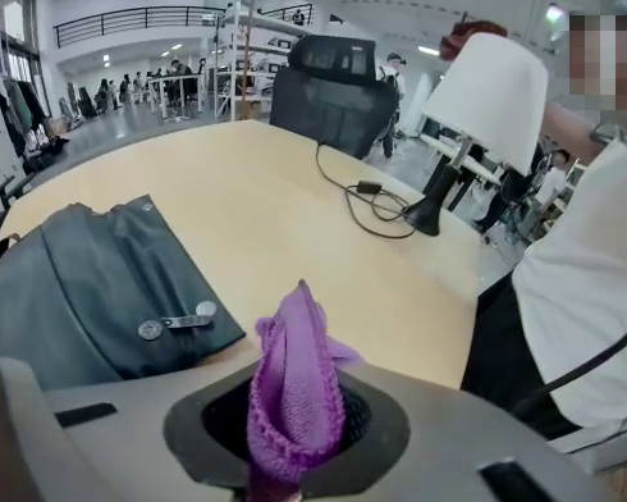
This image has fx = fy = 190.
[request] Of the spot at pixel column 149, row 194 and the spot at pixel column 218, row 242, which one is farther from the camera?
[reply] the spot at pixel column 149, row 194
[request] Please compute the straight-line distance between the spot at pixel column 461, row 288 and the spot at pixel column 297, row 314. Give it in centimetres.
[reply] 35.1 centimeters
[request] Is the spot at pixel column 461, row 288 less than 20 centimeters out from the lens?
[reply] no
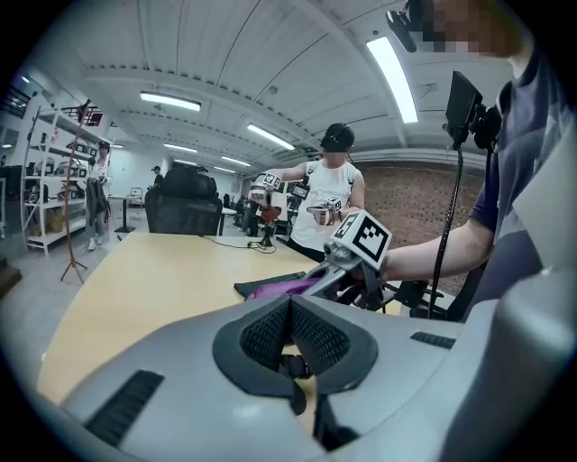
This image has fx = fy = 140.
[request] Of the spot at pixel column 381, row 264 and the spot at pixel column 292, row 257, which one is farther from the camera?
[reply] the spot at pixel column 292, row 257
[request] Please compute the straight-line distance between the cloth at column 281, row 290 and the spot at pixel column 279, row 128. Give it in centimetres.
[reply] 351.6 centimeters
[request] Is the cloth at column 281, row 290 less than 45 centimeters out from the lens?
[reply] yes
